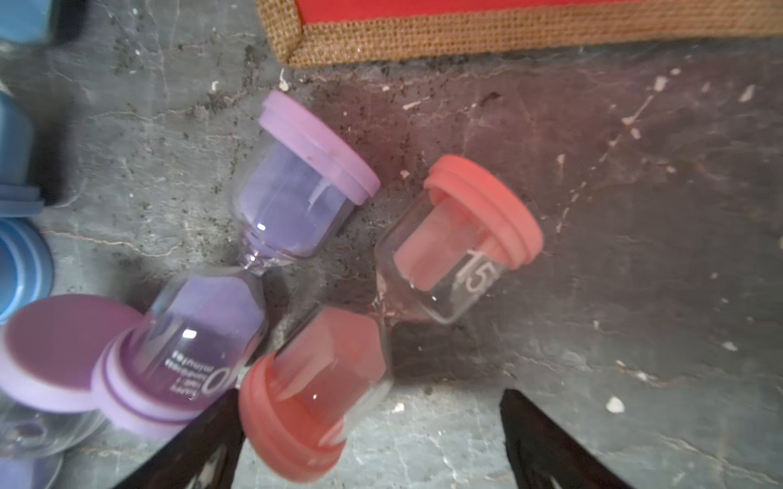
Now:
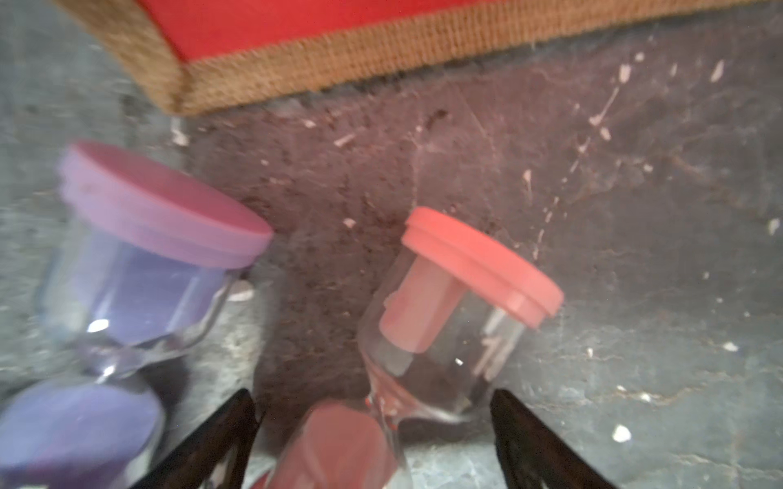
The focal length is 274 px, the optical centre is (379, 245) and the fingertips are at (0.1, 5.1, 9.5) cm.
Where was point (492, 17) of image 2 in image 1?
[549, 19]
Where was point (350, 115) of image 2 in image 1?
[419, 86]
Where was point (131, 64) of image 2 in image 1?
[268, 19]
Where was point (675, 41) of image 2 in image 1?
[709, 62]
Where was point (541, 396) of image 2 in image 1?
[546, 355]
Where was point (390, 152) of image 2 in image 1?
[447, 121]
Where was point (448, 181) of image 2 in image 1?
[491, 153]
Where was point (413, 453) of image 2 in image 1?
[426, 380]
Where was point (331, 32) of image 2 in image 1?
[418, 15]
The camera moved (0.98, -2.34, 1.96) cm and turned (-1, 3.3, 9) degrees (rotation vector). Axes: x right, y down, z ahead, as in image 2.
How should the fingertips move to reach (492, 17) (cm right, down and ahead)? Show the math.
Same point in image 1: (549, 19)
Lens distortion: small, but non-square pixels can throw off triangulation
Estimated depth ~ 8.6 cm
Right of the camera ~ 3.6 cm
Down from the camera ~ -6.6 cm
Offset = (right, down, depth) - fingertips = (3.6, -6.6, 8.6) - (0.1, 5.1, 9.5) = (3.5, -11.7, -0.9) cm
Between the fingers? no
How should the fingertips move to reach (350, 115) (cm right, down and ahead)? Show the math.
Same point in image 1: (419, 86)
Lens distortion: small, but non-square pixels can throw off triangulation
Estimated depth ~ 9.2 cm
Right of the camera ~ -1.0 cm
Down from the camera ~ -4.0 cm
Offset = (right, down, depth) - fingertips = (-1.0, -4.0, 9.2) - (0.1, 5.1, 9.5) = (-1.1, -9.1, -0.3) cm
Between the fingers? no
